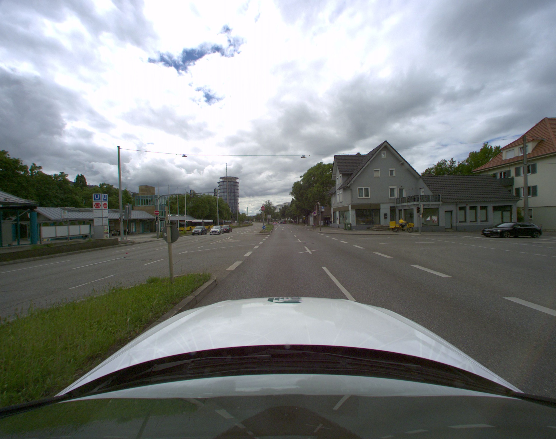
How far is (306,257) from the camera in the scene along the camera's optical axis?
28.7 feet

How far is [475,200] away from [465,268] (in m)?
24.7

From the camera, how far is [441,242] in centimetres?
1451

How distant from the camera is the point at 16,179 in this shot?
36780 millimetres

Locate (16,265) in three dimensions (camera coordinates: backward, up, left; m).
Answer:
(-10.90, -2.44, 13.93)

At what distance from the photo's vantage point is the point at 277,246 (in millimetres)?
13540

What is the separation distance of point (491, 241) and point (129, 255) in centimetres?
2490

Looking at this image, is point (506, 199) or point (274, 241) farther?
point (506, 199)

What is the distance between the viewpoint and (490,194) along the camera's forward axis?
24.7m

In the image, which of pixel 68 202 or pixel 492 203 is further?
pixel 68 202

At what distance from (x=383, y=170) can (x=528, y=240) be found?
1574cm

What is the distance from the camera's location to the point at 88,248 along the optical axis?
1629 cm

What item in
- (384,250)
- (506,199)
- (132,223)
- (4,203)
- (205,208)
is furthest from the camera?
(205,208)

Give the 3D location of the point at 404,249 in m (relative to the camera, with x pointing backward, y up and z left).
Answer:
(-10.80, -1.61, -6.34)

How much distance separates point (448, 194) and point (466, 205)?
2157mm

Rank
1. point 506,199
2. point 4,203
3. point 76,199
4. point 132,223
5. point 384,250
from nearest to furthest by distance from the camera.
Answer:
point 384,250 → point 4,203 → point 506,199 → point 132,223 → point 76,199

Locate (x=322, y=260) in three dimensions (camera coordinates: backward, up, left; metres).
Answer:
(-8.15, -1.62, -1.59)

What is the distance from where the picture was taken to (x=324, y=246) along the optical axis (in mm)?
12461

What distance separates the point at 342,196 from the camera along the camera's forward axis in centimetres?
3328

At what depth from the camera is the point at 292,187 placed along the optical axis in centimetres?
4908

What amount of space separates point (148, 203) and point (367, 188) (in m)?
48.4

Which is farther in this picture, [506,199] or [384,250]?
[506,199]

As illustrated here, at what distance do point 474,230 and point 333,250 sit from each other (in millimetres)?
24292
